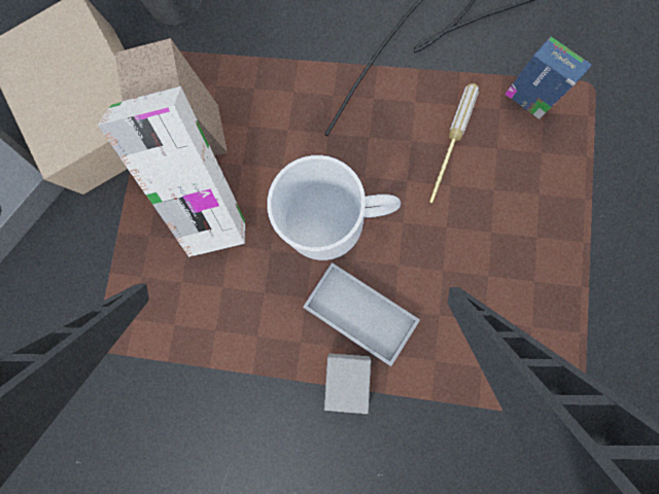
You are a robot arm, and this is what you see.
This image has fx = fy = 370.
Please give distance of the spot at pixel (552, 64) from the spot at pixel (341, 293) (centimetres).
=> Approximately 30.7 centimetres.
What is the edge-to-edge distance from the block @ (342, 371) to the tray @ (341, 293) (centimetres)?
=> Approximately 0.5 centimetres.
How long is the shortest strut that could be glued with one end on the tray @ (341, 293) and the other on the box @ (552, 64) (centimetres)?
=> Approximately 26.6 centimetres.
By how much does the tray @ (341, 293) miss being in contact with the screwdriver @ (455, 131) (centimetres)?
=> Approximately 11.5 centimetres.
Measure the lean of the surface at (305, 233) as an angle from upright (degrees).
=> Approximately 90 deg.
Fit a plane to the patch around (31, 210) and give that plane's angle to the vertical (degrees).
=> Approximately 0 deg.
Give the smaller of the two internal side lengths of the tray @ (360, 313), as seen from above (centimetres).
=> Approximately 5.0 centimetres.
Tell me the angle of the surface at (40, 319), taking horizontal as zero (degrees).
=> Approximately 0 deg.
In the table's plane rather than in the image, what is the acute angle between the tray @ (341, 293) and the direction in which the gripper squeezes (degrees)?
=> Approximately 33 deg.
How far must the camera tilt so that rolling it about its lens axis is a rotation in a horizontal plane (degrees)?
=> Approximately 9 deg.
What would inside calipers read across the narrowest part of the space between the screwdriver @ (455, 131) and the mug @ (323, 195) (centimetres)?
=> Approximately 4.7 centimetres.
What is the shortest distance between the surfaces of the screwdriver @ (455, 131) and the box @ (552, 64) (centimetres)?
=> Approximately 3.2 centimetres.
